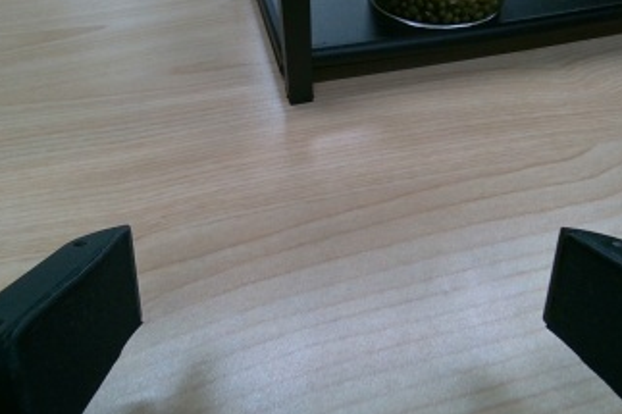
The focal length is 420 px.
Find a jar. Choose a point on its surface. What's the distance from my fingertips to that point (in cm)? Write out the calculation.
Where the fingertips would meet: pixel (338, 241), depth ≈ 11.4 cm
Jar: pixel (441, 6), depth ≈ 17.8 cm
Ahead = object depth − fingertip depth = 17.8 − 11.4 = 6.4 cm
Right of the fingertips ≈ 5.0 cm
Down from the fingertips ≈ -9.6 cm
Distance = √(ahead² + right² + down²) = √(6.4² + 5.0² + (-9.6)²) = 12.6 cm
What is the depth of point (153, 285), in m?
0.127
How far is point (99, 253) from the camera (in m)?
0.076
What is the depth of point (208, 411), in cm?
10.5
